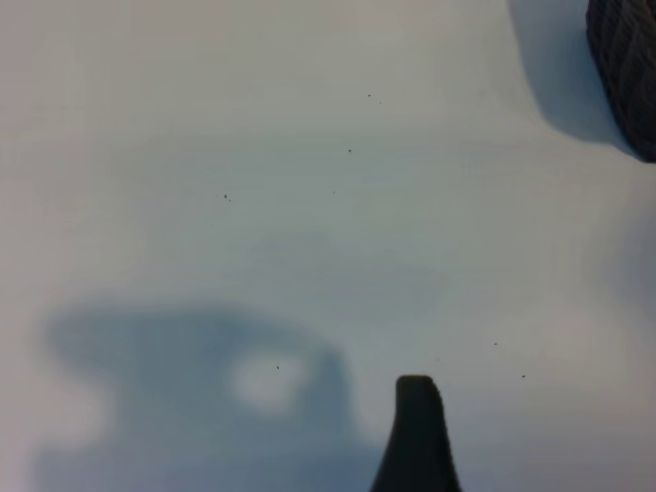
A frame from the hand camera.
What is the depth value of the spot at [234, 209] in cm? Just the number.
24.6
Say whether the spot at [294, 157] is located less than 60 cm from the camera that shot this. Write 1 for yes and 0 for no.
1
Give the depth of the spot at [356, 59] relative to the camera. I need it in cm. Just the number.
28.3
